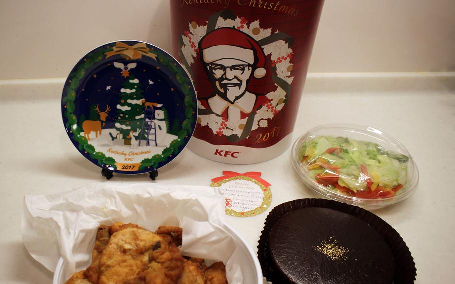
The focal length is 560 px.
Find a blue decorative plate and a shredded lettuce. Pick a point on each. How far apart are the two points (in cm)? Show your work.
Blue decorative plate: pixel (129, 107), depth: about 79.7 cm
Shredded lettuce: pixel (354, 165), depth: about 81.0 cm
Offset in the image plane: about 33.0 cm
Depth offset = 81.0 - 79.7 = 1.3 cm
Total distance = sqrt(offset in the image plane^2 + depth offset^2) = sqrt(33.0^2 + 1.3^2) = 33.0 cm
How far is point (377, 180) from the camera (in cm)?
78.5
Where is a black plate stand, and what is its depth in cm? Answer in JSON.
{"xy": [110, 171], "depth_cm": 80.0}
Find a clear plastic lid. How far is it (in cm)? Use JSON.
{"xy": [355, 165], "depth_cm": 80.9}
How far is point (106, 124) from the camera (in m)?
0.797
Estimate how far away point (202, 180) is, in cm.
83.0
